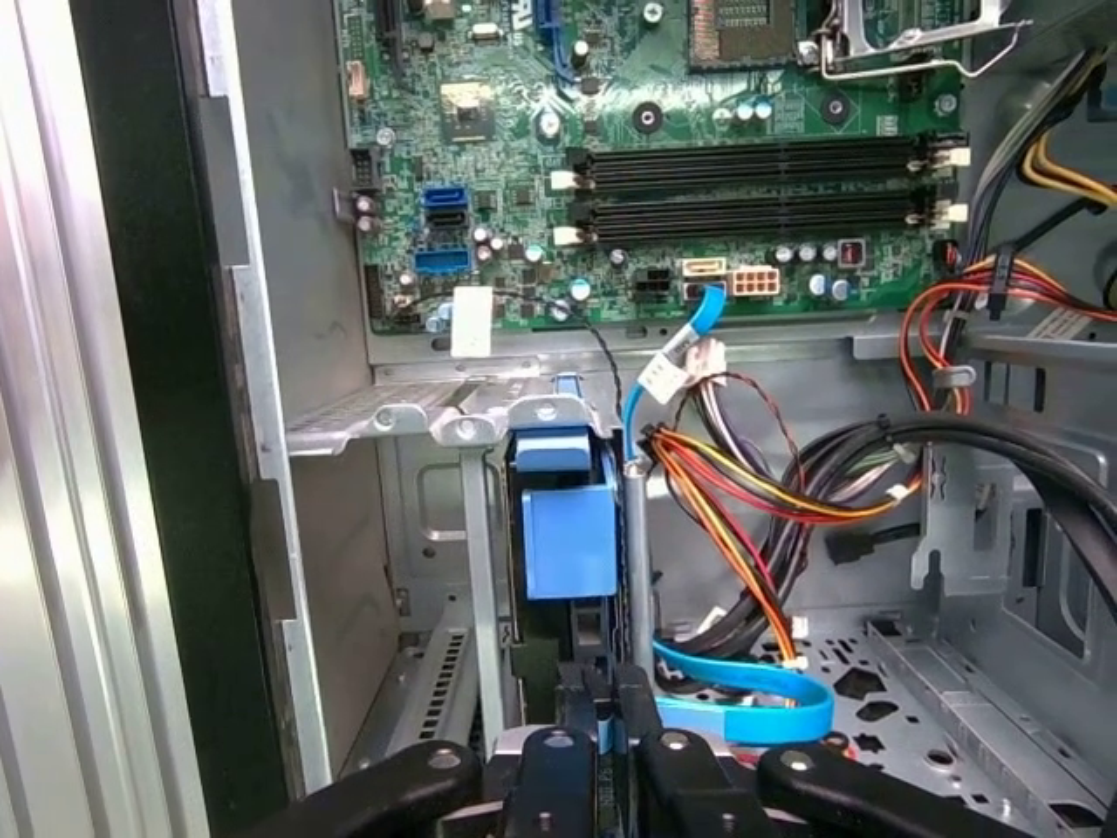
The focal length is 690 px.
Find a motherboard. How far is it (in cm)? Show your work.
Location: (611, 157)
Endpoints: (353, 166), (955, 166)
Size in pixels = 955 - 353 = 602 px
Actual size ≈ 23.8 cm
Distance from the camera = focal length × actual size / size in pixels = 690 × 23.8 / 602 = 27.3 cm
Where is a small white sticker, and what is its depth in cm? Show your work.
Location: (472, 327)
Endpoints: (470, 357), (472, 287)
Size in pixels = √((472 - 470)² + (357 - 287)²) = 70 px
Actual size ≈ 2.4 cm
Distance from the camera = focal length × actual size / size in pixels = 690 × 2.4 / 70 = 23.7 cm
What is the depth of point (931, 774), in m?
0.23
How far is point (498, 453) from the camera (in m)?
0.16
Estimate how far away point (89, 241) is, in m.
0.14
